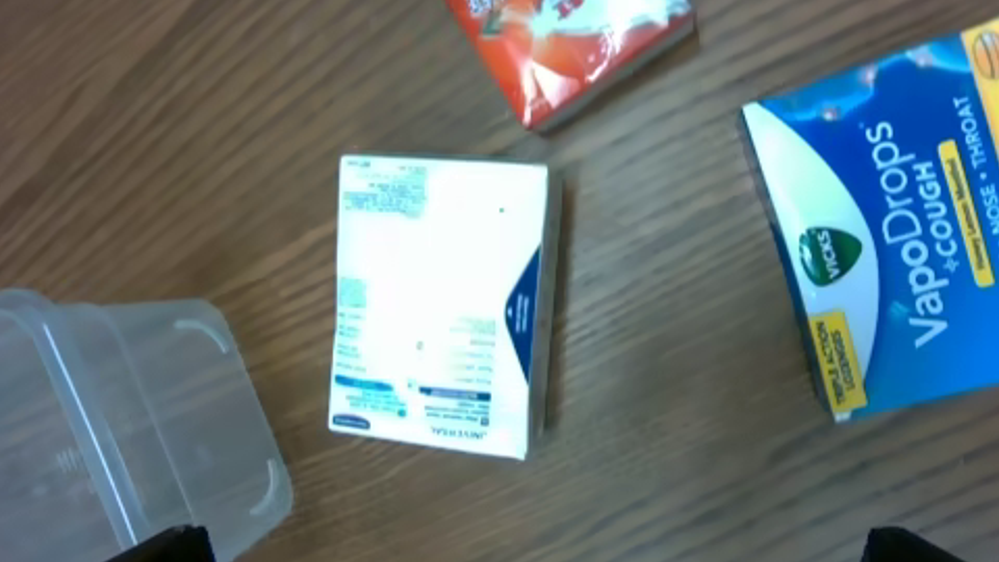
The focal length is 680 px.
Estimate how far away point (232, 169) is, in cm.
30.8
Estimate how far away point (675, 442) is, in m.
0.272
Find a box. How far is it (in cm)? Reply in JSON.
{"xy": [914, 217], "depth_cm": 21.6}
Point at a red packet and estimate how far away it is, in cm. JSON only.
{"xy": [571, 11], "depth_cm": 23.4}
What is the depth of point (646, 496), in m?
0.278
